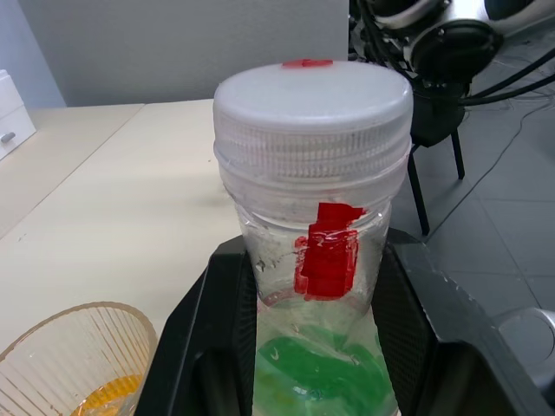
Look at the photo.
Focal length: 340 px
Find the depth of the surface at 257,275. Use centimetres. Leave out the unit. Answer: 7.7
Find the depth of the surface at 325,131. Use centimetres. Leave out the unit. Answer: 5.3
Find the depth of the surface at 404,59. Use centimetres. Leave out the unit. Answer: 28.5
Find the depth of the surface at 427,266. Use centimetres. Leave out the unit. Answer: 6.7
